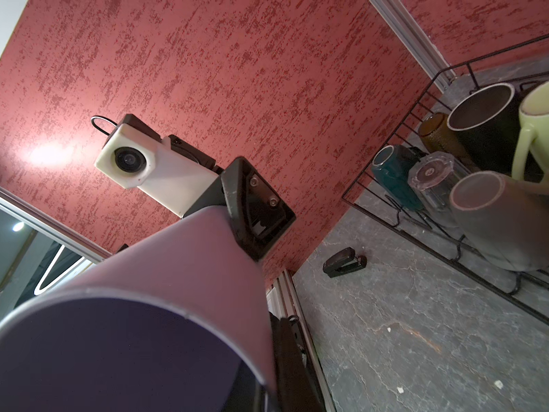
How far from the camera would you say the small black stapler at (x=345, y=261) is? Roughly is fine.
Answer: 53 cm
How far from the camera would you say point (x=251, y=29) is? Roughly is fine.
Answer: 60 cm
How far from the camera would you say point (x=114, y=43) is? Roughly is fine.
Answer: 56 cm
How far from the camera would you say point (x=448, y=112) is? Roughly is fine.
Answer: 58 cm
